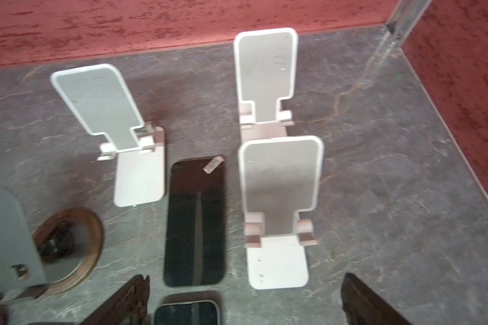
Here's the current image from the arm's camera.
The gripper needs to line up with the phone at pixel column 195, row 243; what side-to-side move does that take in metres? Answer in JSON. Use signs: + is right.
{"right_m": -0.052}
How far must the jaws travel forward to reach the level of the phone at pixel column 195, row 243 in metres? Answer in JSON.
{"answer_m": 0.119}
